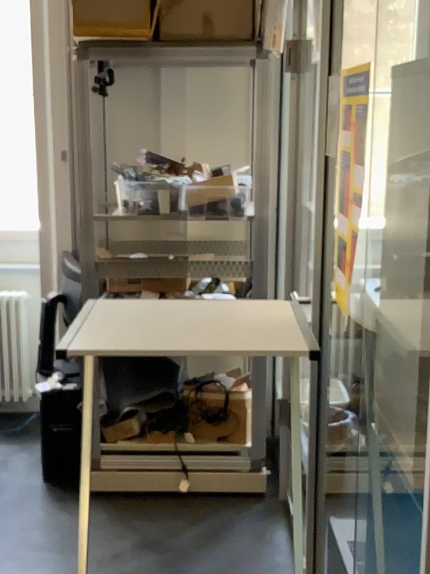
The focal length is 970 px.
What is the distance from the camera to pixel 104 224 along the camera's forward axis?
13.7ft

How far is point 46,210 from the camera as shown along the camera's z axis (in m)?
4.71

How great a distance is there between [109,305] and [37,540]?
157 centimetres

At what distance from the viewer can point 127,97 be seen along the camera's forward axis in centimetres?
465

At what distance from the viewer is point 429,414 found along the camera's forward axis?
5.30 feet

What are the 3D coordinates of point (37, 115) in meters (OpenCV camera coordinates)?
(-0.85, -0.82, 4.67)

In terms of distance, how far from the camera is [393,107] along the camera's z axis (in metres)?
1.93

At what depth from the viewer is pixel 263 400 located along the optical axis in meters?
4.16

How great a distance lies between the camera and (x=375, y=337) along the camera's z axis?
2120 mm

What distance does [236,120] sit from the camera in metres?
4.52

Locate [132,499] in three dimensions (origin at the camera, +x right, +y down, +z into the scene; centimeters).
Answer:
(-36, 91, 412)

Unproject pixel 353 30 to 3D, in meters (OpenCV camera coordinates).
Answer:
(0.39, -0.72, 2.82)

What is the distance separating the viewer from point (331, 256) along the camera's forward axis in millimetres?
2667

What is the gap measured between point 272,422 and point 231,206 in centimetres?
95
